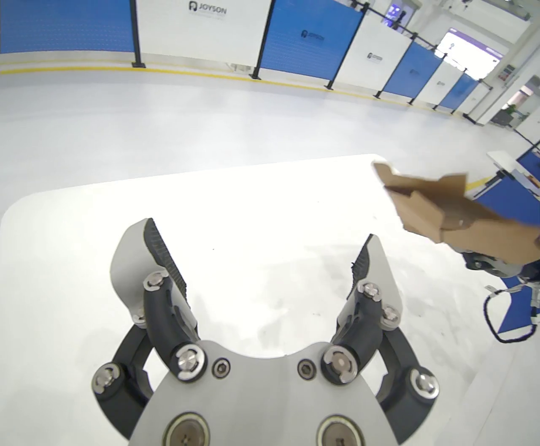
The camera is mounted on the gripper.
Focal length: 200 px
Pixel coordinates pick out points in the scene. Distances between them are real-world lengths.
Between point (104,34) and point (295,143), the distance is two hundred five centimetres.
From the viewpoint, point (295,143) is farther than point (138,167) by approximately seventy centimetres.
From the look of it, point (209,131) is one hundred sixty-seven centimetres from the camera.
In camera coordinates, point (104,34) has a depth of one hundred sixty-eight centimetres.
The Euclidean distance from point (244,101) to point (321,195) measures two hundred fifteen centimetres.
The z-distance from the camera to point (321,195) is fifty centimetres.
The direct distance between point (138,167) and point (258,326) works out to one hundred thirty-four centimetres.
